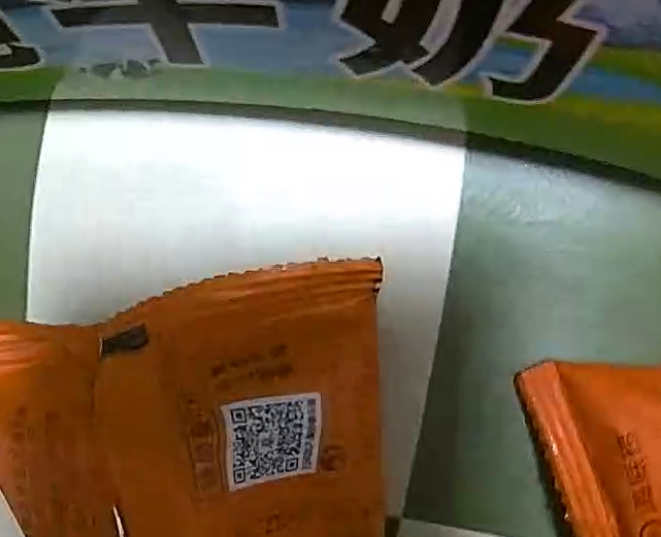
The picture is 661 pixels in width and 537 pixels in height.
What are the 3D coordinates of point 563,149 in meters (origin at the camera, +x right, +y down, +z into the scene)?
(0.041, -0.022, 0.107)

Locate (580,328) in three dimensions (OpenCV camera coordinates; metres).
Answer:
(0.044, 0.009, 0.107)

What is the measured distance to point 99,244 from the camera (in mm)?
113

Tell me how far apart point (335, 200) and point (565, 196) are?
0.042m

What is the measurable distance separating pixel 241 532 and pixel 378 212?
0.058 meters

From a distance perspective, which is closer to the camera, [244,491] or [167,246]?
[244,491]

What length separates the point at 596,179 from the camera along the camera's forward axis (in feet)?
0.364

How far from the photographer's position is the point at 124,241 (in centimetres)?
11.3

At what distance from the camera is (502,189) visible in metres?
0.111

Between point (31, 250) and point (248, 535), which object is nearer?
point (248, 535)

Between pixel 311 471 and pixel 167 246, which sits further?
pixel 167 246

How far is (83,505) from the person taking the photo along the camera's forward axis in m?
0.084

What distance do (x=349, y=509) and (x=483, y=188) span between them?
0.060 meters

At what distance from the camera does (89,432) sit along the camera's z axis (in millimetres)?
85

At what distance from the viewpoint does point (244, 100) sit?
0.110 metres

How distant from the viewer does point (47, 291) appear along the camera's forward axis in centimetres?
11.3

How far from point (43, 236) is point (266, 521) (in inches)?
2.69

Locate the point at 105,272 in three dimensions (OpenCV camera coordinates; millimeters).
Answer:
(-41, 0, 112)

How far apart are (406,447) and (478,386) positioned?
0.053 feet

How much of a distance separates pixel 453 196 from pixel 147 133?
0.186 ft

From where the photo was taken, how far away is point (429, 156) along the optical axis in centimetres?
11.3
